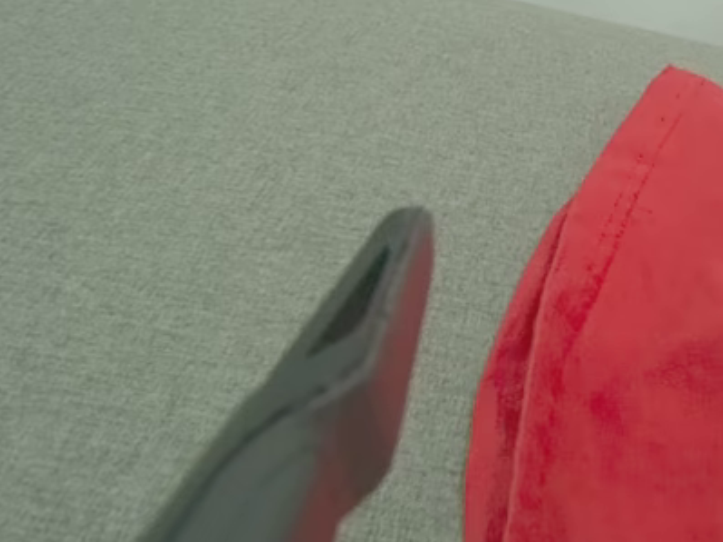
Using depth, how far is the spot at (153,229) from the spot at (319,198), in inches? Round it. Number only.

2

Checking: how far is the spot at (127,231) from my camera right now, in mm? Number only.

255

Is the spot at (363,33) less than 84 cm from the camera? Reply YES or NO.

YES

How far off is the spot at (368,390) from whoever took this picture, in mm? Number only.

83

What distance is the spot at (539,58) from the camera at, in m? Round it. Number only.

0.35

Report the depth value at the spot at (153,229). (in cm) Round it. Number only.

25

